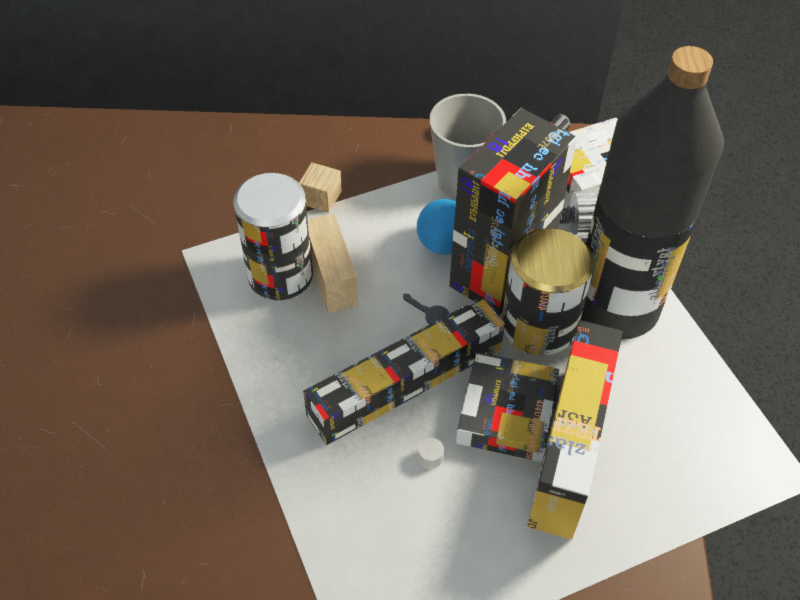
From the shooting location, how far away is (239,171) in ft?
3.618

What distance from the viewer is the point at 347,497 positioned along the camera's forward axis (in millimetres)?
872

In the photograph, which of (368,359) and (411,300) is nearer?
(368,359)

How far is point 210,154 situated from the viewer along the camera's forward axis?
111.8cm

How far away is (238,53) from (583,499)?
899 millimetres

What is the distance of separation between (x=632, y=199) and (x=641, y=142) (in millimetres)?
55

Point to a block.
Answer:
[332,264]

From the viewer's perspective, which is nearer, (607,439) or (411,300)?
(607,439)

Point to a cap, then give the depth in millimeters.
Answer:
[430,453], 880 millimeters

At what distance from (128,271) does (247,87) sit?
0.541 meters

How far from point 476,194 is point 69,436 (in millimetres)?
428

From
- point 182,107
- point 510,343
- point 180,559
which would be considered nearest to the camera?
point 180,559

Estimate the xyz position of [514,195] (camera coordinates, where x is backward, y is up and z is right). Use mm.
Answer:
(-851, 89, 98)

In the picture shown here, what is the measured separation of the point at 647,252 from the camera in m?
0.864

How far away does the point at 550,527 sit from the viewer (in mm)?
844

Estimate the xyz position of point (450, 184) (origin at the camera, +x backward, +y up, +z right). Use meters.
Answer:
(-1.061, 0.123, 0.054)

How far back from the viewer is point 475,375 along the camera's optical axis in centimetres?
91.6

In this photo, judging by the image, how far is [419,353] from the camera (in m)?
0.907

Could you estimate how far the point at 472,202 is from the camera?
890 millimetres
